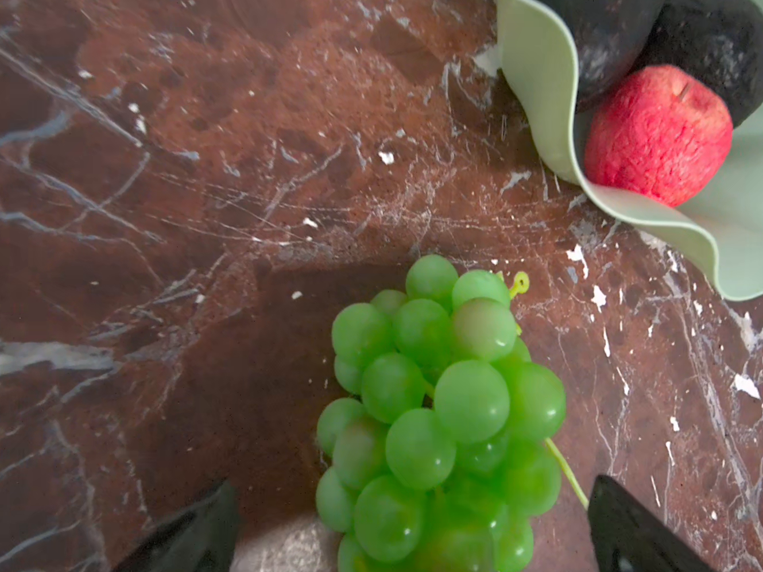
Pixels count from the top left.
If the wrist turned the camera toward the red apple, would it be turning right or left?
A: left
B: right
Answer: B
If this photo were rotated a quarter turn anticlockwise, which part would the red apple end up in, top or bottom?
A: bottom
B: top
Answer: B
